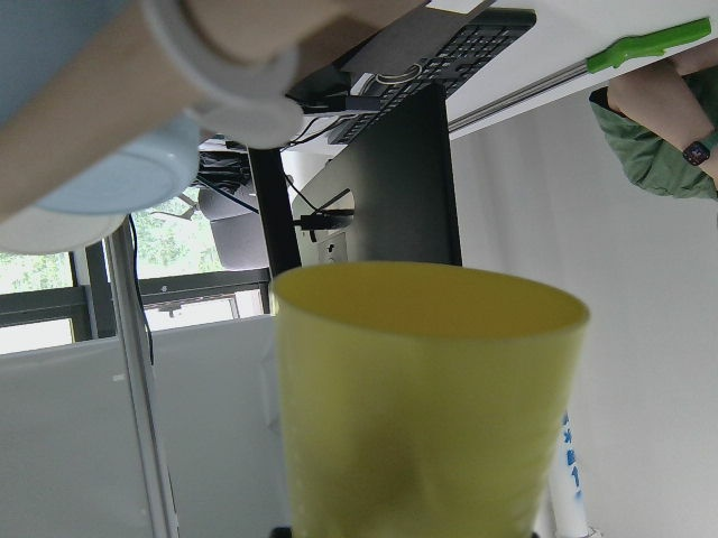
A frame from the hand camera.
- the spot at pixel (98, 28) distance to camera: 5.0 inches.
- closer one (the spot at pixel (355, 298), the spot at pixel (46, 299)): The spot at pixel (355, 298).
- depth of the spot at pixel (158, 35): 2.1 inches.
- the spot at pixel (413, 494) to the spot at pixel (46, 299) straight line: 85.5 inches.
- farther object (the spot at pixel (568, 332) | the spot at pixel (176, 122)): The spot at pixel (568, 332).
- the spot at pixel (413, 494) observed depth: 5.0 inches.
